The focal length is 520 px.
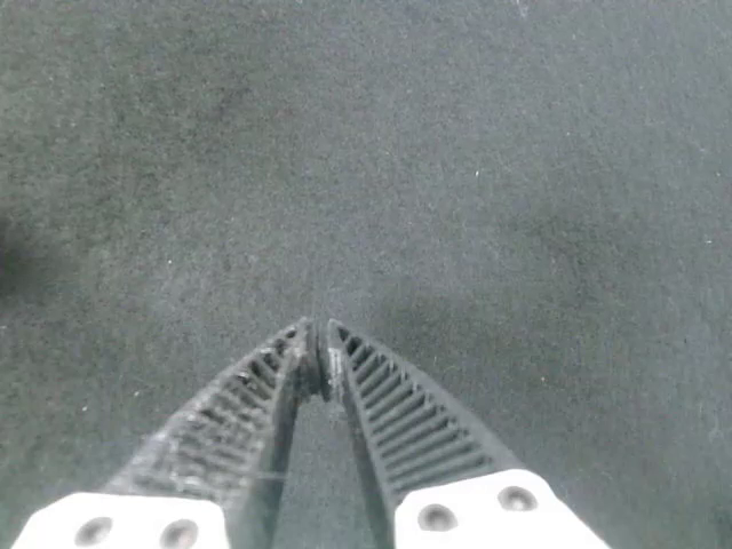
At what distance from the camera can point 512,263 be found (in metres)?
0.19

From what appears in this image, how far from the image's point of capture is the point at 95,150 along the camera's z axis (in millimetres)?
182

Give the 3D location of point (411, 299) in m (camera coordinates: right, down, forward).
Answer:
(0.018, 0.011, 0.182)

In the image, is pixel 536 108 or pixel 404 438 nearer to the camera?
pixel 404 438

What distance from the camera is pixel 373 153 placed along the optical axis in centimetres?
19.8

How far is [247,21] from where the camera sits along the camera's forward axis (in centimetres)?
20.8

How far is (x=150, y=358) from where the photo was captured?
164mm

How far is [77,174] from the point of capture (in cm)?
17.9

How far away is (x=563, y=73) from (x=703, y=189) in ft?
0.25

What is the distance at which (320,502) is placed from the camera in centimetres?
15.8

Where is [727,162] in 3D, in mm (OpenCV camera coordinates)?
(156, -44, 220)

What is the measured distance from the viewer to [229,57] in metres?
0.20

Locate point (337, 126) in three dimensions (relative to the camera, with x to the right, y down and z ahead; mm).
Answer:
(-8, -54, 199)

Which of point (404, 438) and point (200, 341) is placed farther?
point (200, 341)

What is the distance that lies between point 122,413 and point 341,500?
0.234ft

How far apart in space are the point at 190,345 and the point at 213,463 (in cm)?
8.4

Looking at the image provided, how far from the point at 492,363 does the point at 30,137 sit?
0.18 m

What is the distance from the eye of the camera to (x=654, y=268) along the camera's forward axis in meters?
0.20

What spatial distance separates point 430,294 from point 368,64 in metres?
0.10

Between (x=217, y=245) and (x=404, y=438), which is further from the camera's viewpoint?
(x=217, y=245)

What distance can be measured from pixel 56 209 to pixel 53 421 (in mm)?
69
